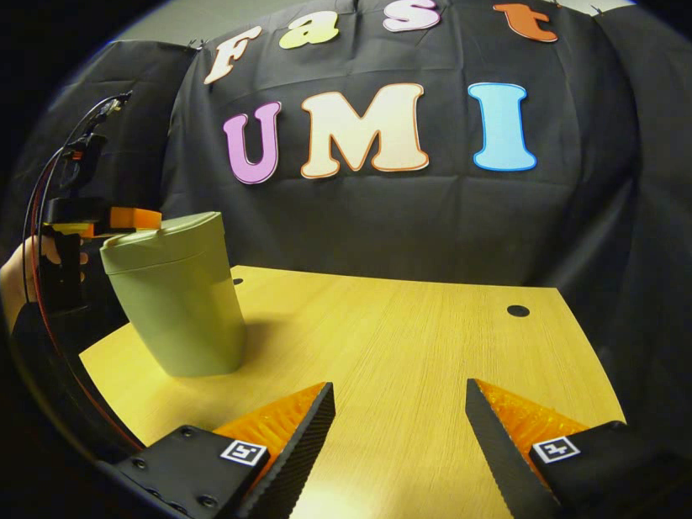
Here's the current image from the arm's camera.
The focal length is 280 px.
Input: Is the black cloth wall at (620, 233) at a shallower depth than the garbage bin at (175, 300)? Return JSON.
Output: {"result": false}
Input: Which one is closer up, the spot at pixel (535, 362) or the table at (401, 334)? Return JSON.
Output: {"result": "spot at pixel (535, 362)"}
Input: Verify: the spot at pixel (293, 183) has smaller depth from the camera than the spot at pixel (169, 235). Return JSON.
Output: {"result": false}
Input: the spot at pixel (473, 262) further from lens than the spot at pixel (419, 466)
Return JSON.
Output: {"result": true}
